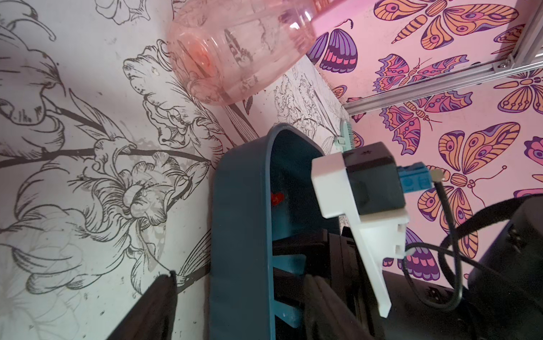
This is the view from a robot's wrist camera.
Query: depth check: the tray wall at (x=233, y=239) beyond the point at (x=423, y=166)? Answer yes or no.
Result: Yes
Query: How far off is the point at (x=87, y=271) from whoever took this picture? I need it in cm.
Result: 11.9cm
Query: Find the distance between the point at (x=266, y=254) and the camera. I need it in cm.
Result: 15.5cm
Query: What's the distance from my viewpoint to the point at (x=504, y=96)? I need it in cm.
Result: 68.3cm
Query: Does the camera see the point at (x=471, y=308) from a shorter distance than the point at (x=100, y=179)? Answer yes or no.
Result: No
Query: how far away is the point at (x=18, y=217) from the camera in this shot
I need it in cm.
Result: 9.6cm
